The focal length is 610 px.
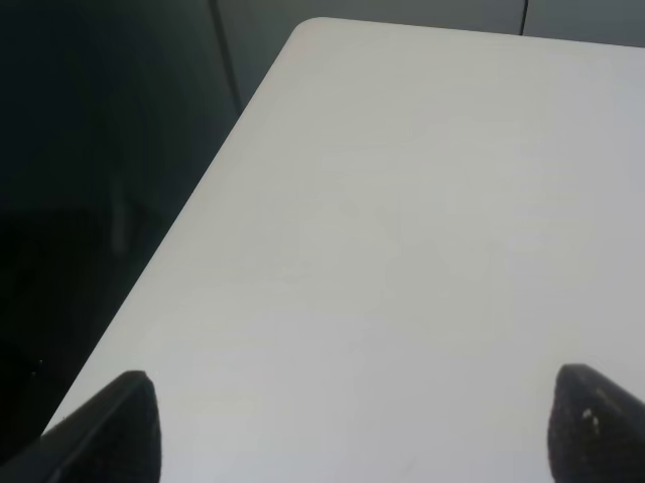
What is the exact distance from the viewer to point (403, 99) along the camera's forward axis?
0.596 meters

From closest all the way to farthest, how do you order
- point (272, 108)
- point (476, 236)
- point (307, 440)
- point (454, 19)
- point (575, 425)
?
point (575, 425), point (307, 440), point (476, 236), point (272, 108), point (454, 19)

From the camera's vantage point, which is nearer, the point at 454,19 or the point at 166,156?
the point at 454,19

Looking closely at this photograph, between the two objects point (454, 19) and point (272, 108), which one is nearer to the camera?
point (272, 108)

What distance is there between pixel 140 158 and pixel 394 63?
2.275ft

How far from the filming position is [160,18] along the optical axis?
3.108 ft

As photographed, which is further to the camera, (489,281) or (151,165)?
(151,165)

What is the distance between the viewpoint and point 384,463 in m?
0.374

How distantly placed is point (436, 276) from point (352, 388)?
0.364 feet

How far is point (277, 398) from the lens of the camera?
40.6 centimetres

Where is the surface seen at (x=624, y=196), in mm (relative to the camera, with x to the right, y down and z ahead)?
(243, -34, 497)

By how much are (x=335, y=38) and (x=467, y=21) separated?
21.1 cm

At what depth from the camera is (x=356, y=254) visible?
1.571 feet

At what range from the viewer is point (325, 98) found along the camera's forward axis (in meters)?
0.607

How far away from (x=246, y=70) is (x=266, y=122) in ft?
1.378

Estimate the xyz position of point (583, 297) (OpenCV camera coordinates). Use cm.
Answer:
(18.5, 4.2, 43.9)

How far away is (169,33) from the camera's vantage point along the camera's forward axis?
0.965m

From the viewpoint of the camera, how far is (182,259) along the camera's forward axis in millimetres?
488

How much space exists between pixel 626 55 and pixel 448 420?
432 millimetres

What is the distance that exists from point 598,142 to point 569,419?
485 mm

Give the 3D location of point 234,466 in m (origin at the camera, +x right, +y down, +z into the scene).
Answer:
(-0.054, 0.140, 0.379)

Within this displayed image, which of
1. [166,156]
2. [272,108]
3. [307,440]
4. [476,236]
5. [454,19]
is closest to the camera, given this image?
[307,440]

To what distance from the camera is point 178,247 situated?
0.497 m
